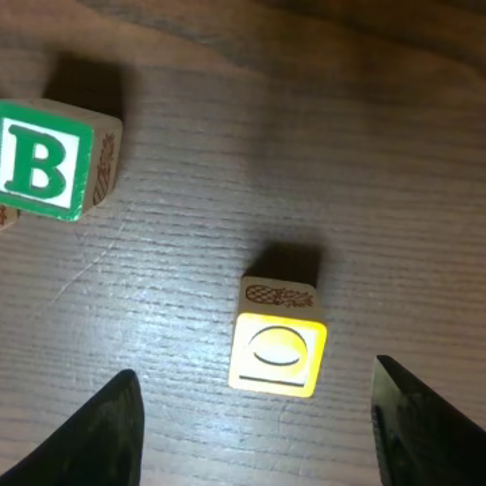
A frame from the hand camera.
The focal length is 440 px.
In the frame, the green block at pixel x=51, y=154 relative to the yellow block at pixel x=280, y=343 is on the left.
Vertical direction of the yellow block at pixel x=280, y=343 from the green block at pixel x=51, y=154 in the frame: down
